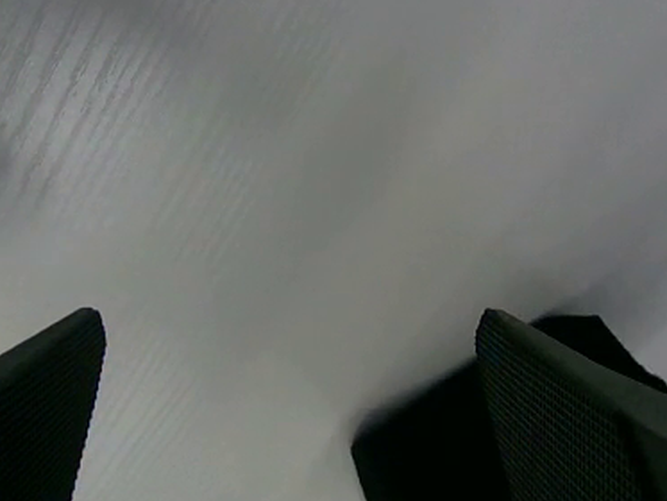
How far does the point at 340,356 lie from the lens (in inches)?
10.98

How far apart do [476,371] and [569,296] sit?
6.6cm

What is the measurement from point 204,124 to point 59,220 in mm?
43

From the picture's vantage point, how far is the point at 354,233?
0.236 m

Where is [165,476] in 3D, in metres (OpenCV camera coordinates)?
(-0.063, 0.085, 0.261)

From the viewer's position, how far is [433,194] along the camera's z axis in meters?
0.247

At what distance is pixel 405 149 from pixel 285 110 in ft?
0.170

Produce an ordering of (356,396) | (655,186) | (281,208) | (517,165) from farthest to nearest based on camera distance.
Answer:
(655,186) > (356,396) > (517,165) > (281,208)

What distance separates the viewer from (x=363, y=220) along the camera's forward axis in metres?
0.234

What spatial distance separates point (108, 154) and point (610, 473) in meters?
0.126

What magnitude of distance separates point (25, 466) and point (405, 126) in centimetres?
15.0

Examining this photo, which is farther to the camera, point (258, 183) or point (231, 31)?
point (258, 183)

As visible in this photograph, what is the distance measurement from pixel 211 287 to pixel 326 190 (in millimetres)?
46

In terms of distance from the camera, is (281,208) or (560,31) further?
(560,31)

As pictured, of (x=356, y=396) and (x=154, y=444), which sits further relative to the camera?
(x=356, y=396)

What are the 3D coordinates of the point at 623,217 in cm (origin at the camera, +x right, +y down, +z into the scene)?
(14.0, -1.6, 34.4)

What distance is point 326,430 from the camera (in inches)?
12.17

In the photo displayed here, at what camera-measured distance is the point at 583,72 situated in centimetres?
25.3

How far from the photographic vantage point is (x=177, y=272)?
0.201 metres

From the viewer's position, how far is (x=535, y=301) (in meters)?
0.347

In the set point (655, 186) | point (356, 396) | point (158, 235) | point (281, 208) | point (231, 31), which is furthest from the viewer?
point (655, 186)

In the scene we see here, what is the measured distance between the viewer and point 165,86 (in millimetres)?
162

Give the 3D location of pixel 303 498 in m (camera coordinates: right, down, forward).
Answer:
(-0.015, 0.119, 0.338)
